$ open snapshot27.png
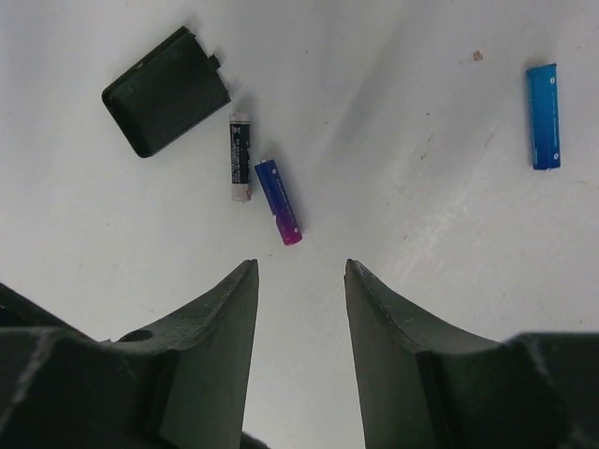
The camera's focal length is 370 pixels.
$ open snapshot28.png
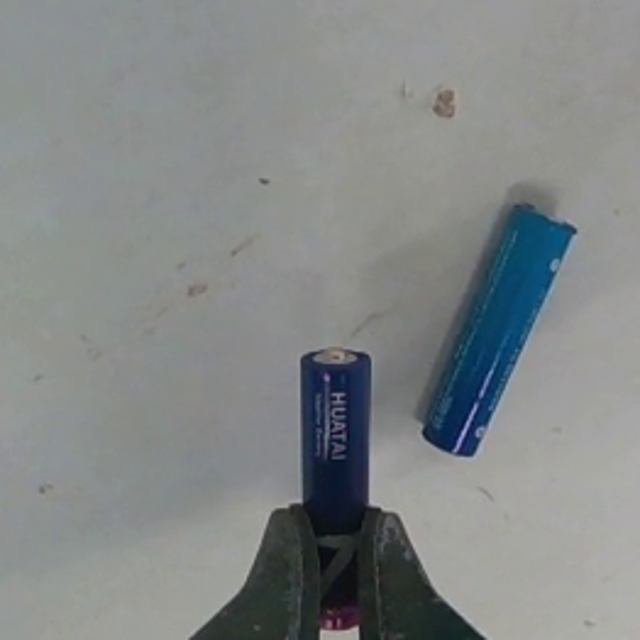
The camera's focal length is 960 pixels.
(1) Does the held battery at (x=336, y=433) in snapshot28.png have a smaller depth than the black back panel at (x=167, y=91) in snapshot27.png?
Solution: yes
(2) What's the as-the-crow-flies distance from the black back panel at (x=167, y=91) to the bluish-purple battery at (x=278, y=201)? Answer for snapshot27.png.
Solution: 3.0 inches
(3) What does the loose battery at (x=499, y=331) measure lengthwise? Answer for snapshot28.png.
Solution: 1.7 inches
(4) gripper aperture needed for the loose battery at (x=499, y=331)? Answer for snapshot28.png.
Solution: 0.4 inches
